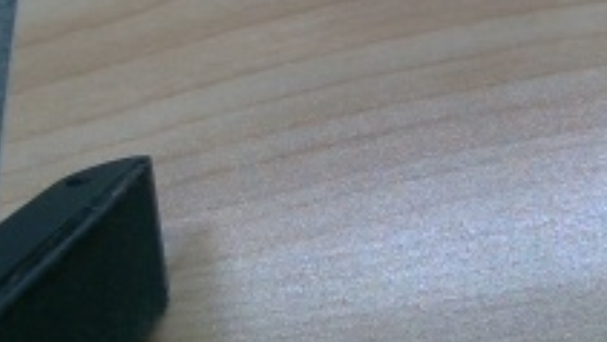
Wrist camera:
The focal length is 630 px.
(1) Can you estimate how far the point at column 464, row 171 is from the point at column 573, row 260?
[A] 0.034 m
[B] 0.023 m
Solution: B
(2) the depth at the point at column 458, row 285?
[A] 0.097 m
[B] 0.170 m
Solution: A
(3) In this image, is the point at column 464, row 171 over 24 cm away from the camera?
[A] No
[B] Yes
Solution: A
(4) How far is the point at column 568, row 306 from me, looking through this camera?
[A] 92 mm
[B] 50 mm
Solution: A
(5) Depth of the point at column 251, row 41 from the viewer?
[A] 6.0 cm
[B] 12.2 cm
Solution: B
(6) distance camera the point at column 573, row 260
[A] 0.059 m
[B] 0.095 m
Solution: B
